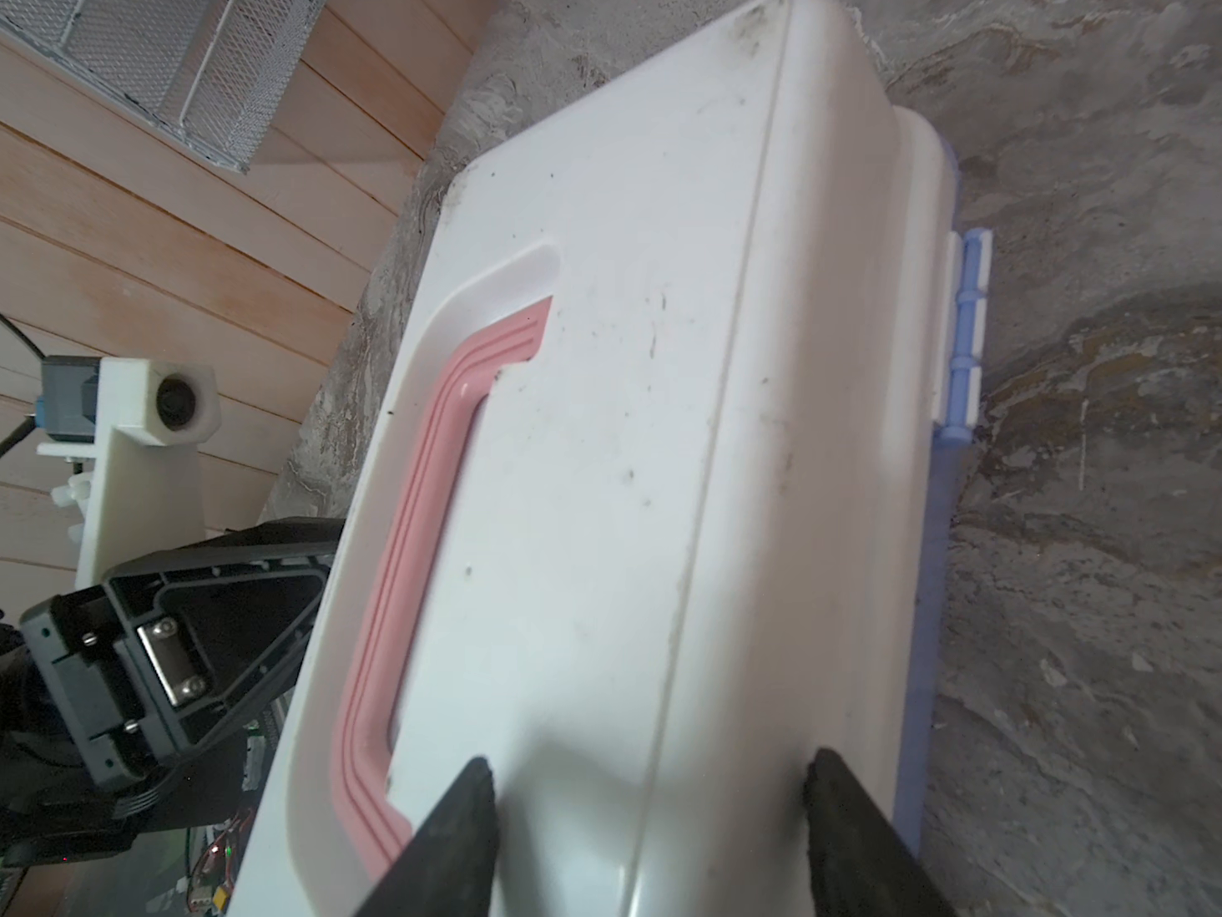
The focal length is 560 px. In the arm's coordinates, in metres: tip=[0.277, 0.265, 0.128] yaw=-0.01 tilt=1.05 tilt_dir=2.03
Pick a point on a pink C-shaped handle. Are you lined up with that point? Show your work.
Pink C-shaped handle: pixel (374, 823)
Going straight down, the gripper lands at: (632, 788)
Offset right in the picture ≈ -0.070 m
Offset up in the picture ≈ -0.009 m
Picture right, in the arm's axes = (cos(yaw), sin(yaw)) = (cos(-0.01), sin(-0.01)) = (1.000, -0.010)
Picture up, in the arm's axes = (-sin(yaw), cos(yaw)) = (0.010, 1.000)
Move = offset right · picture right + offset up · picture up = -0.070 · (1.000, -0.010) + (-0.009) · (0.010, 1.000) = (-0.070, -0.008) m
Goal = tip + move = (0.277, 0.265) + (-0.070, -0.008) = (0.207, 0.257) m
Distance to move = √((-0.070)² + (-0.008)²) = 0.070 m
Lined up (within 0.02 m)? 0.070 ≥ 0.02, so no
